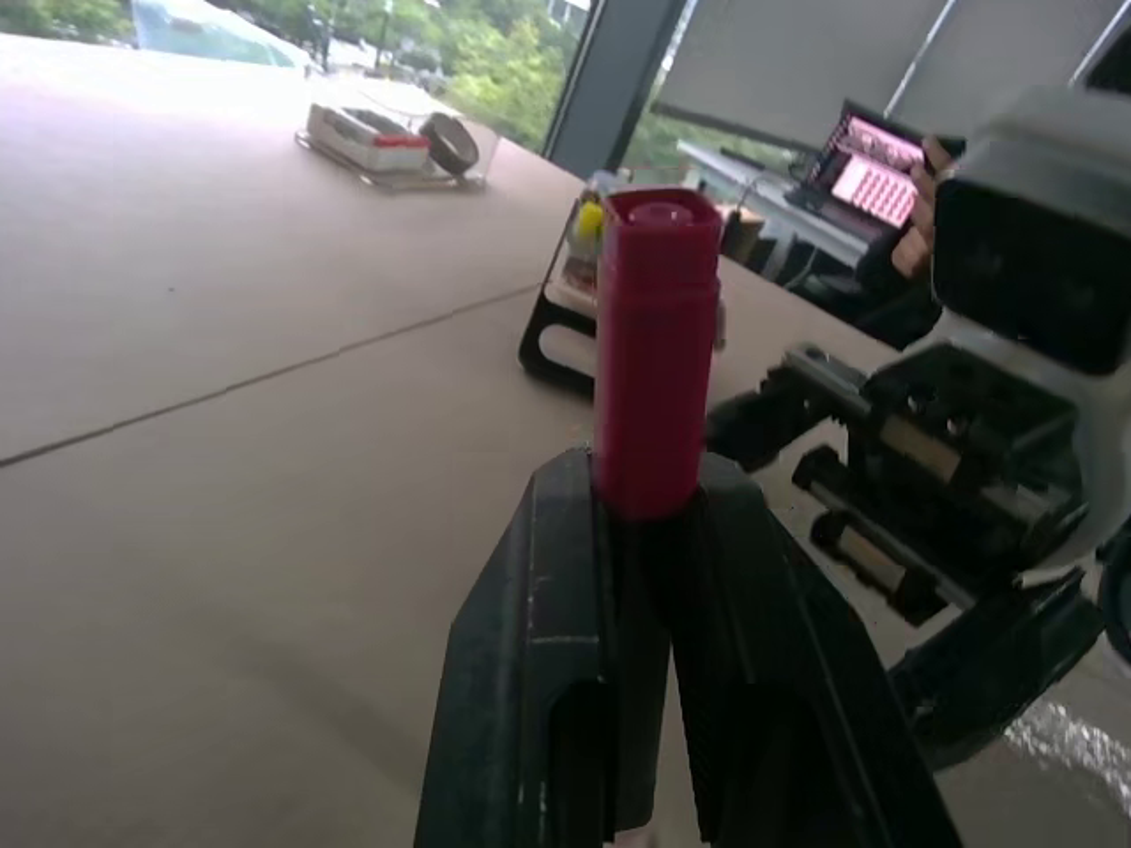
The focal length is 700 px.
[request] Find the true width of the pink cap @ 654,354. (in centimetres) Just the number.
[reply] 1.2
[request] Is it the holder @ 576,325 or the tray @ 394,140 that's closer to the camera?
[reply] holder
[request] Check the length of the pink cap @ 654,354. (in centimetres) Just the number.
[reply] 3.6
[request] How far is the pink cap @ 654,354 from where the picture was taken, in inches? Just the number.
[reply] 2.8
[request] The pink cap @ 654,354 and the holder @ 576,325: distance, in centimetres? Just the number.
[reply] 27.1
